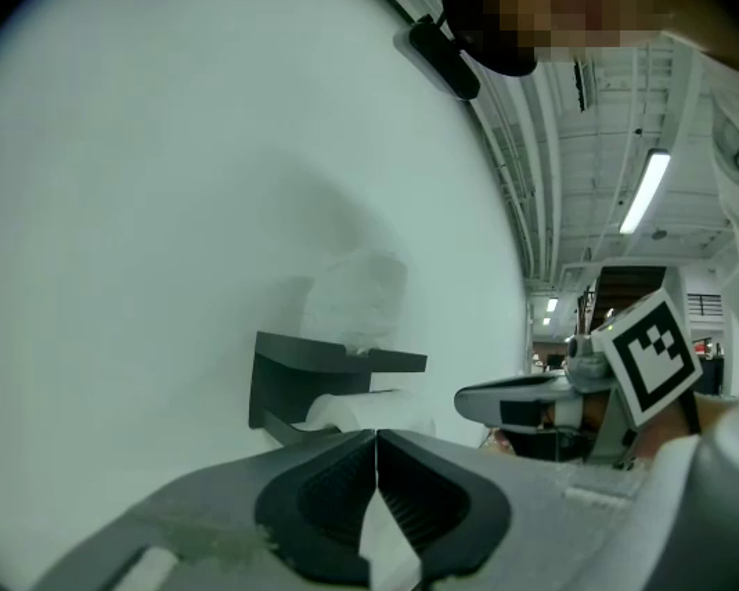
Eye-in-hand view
The spot at (442, 316) is at a depth of 46.3 centimeters.
Comparing the spot at (384, 206) and the spot at (217, 379), the more distant object is the spot at (384, 206).
Between the spot at (316, 259) and the spot at (536, 424), the object deeper in the scene is the spot at (316, 259).
The distance from the camera to the spot at (469, 410) is 16.2 centimeters.
The estimated depth of the spot at (240, 450) from the camera is 15.5 centimeters.
Measured point to point, the spot at (384, 206) and the spot at (442, 316) are 27.5 centimeters apart.
